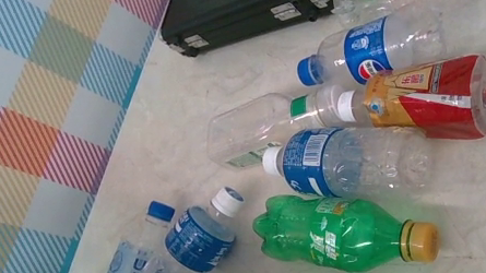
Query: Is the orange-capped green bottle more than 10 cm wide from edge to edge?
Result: No
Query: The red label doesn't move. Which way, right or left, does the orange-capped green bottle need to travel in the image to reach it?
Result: right
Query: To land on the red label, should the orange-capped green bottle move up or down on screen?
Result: up
